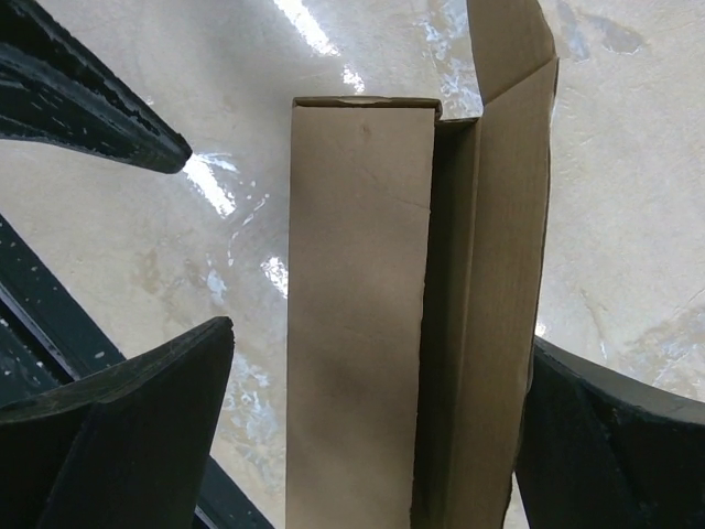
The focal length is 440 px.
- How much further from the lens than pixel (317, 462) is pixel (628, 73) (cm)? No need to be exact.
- 6 centimeters.
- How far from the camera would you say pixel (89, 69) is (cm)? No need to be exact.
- 8 centimeters.
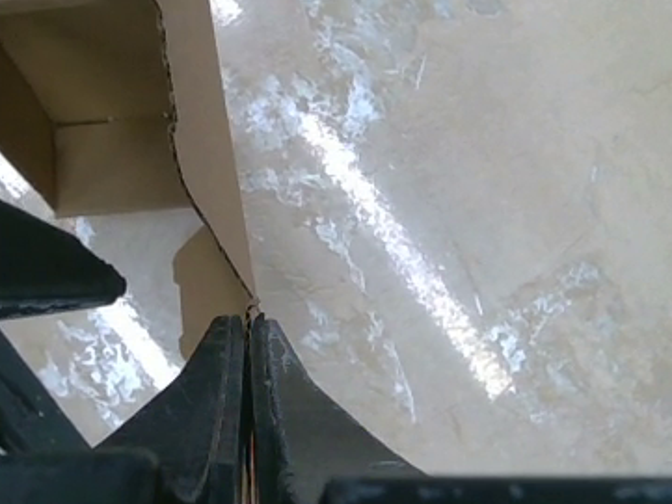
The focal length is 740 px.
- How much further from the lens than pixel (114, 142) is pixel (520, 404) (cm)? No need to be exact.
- 7 centimeters.
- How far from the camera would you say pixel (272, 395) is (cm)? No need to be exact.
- 10 centimeters.
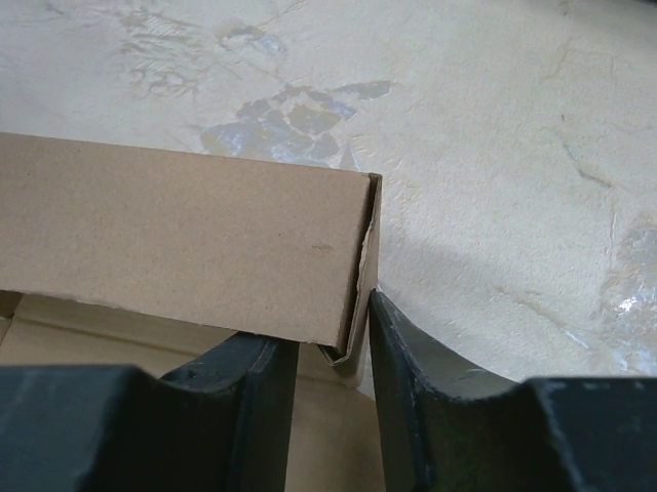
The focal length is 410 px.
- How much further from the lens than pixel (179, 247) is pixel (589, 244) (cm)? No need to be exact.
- 9 centimeters.
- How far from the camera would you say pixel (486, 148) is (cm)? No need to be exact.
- 22 centimeters.
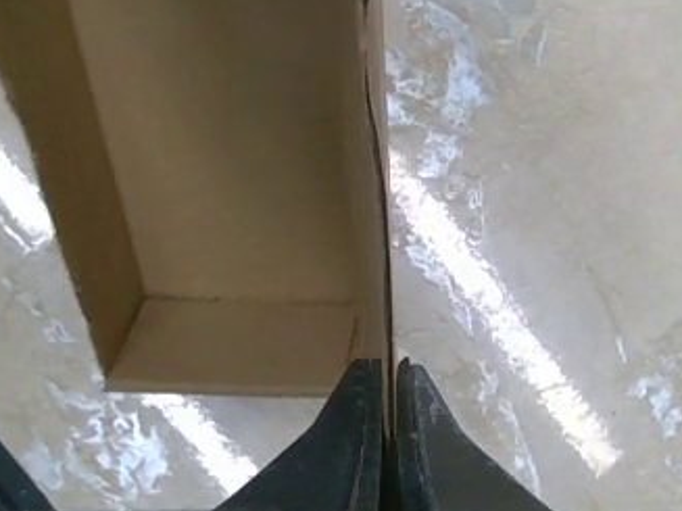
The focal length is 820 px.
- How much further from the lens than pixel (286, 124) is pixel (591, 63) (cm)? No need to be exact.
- 8 centimeters.
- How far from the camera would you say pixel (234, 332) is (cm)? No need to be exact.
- 30 centimeters.
